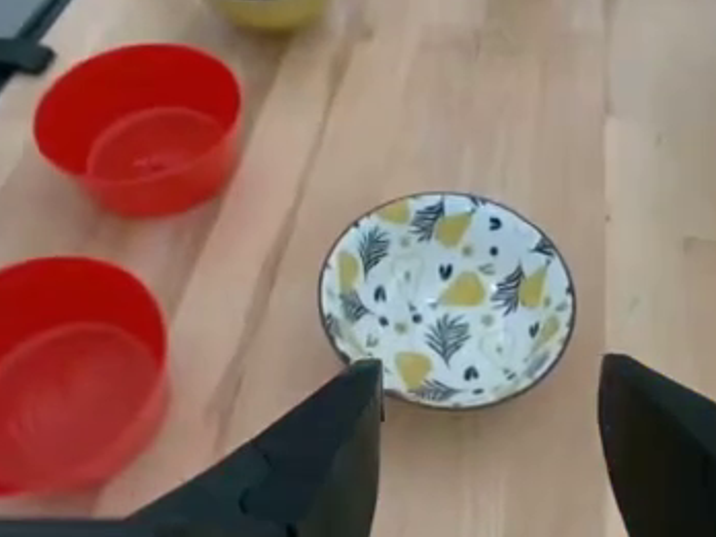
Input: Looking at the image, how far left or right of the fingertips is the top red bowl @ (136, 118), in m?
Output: Best guess: 0.203 m to the left.
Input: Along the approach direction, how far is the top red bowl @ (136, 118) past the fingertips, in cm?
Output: Roughly 36.0 cm ahead of the tips.
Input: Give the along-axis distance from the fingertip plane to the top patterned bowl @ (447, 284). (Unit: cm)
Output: 24.4 cm along the approach axis.
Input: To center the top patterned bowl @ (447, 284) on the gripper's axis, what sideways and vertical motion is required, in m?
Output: Go 0.005 m to the right and 0.080 m down.
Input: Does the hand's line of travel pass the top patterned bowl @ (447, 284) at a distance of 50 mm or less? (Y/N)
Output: N
